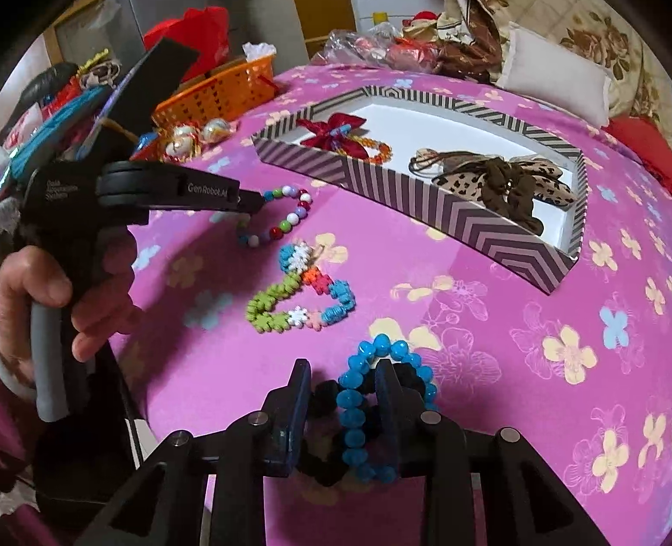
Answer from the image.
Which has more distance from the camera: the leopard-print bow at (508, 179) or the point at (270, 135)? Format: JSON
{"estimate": "point at (270, 135)"}
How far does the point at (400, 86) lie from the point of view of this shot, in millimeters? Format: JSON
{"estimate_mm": 462}
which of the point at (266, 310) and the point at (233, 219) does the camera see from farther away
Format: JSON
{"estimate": "point at (233, 219)"}
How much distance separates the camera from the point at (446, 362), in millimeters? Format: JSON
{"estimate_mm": 126}
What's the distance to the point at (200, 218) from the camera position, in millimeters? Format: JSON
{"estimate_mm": 251}
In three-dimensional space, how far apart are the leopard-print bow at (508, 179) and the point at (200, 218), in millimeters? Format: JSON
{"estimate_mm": 289}
